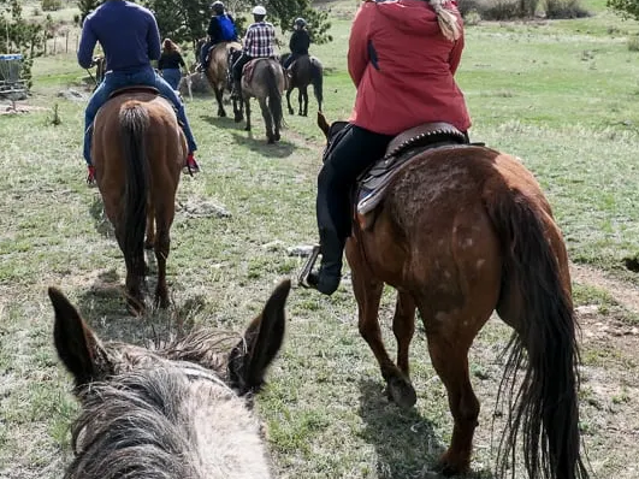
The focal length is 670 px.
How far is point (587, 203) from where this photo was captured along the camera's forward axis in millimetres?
8950

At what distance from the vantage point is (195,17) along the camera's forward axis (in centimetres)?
2291

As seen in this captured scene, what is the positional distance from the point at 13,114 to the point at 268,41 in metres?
6.38

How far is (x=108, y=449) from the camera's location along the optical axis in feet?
4.98

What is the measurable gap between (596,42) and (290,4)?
22.0 meters

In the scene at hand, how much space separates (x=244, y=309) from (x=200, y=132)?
360 inches

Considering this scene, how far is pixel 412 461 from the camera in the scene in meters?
3.98

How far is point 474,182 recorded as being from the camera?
340cm

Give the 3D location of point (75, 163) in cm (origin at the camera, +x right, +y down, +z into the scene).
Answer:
(-388, -122, 1084)

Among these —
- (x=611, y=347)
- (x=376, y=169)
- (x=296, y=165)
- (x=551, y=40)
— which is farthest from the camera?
(x=551, y=40)

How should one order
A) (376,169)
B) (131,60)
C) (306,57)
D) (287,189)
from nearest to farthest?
(376,169) → (131,60) → (287,189) → (306,57)

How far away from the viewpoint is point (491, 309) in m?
3.41

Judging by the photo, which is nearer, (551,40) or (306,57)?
(306,57)

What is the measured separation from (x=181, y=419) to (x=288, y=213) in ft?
24.1

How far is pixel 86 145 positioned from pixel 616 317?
5355mm

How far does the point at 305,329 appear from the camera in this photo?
222 inches

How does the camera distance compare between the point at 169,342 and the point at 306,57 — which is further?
the point at 306,57

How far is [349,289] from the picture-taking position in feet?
21.4

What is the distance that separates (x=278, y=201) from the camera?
9349 millimetres

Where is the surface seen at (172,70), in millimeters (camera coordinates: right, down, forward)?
(-3303, -3823, 15179)

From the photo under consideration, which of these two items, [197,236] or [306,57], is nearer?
[197,236]

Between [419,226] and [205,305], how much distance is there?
2997mm

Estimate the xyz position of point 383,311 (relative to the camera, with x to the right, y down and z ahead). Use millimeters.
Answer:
(578, 640, 6091)
